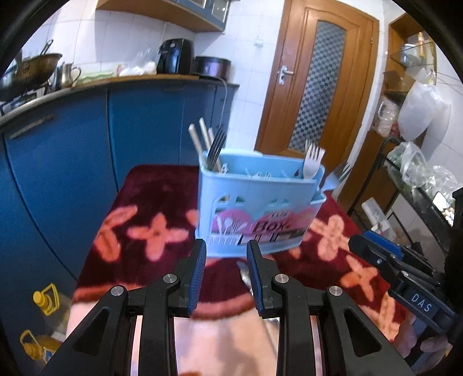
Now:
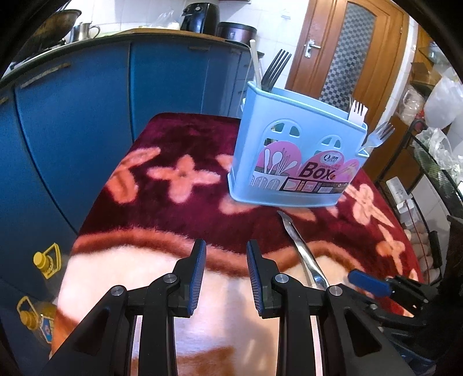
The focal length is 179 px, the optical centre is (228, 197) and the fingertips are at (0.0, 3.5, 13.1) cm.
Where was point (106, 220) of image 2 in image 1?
[98, 276]
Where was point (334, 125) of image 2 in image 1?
[277, 189]
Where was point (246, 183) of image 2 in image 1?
[207, 242]
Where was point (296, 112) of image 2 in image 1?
[238, 185]
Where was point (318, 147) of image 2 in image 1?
[265, 208]
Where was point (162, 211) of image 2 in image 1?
[141, 268]
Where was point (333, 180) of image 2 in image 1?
[289, 229]
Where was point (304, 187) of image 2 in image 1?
[261, 239]
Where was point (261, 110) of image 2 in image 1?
[208, 187]
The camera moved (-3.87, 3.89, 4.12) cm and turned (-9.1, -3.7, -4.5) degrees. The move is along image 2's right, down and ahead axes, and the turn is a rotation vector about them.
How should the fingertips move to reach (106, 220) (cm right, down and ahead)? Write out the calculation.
Match in image 1: (98, 276)
Lens distortion: too large to triangulate
Estimated depth ≈ 16.6 cm
Right of the camera ≈ -13.6 cm
Down from the camera ≈ 2.5 cm
Offset = (right, down, depth) − fingertips = (-13.6, 2.5, 16.6) − (0.0, 3.5, 13.1) = (-13.6, -1.0, 3.5) cm
Between the fingers? no
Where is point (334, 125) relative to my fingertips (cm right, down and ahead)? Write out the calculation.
Match in image 1: (277, 189)
Lens distortion: too large to triangulate
Estimated depth ≈ 15.5 cm
Right of the camera ≈ 11.3 cm
Down from the camera ≈ -7.7 cm
Offset = (right, down, depth) − fingertips = (11.3, -7.7, 15.5) − (0.0, 3.5, 13.1) = (11.3, -11.2, 2.4) cm
Between the fingers? no
